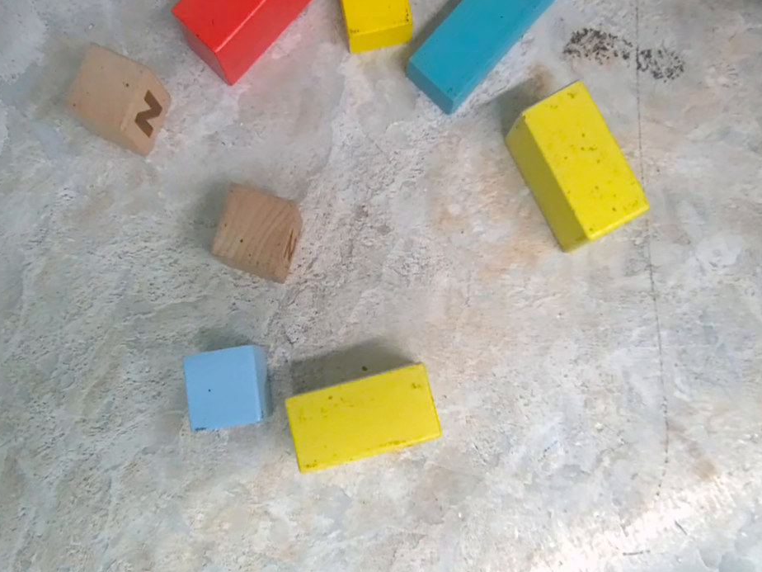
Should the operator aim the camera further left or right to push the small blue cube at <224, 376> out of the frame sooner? right
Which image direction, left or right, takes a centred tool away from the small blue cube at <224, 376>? right
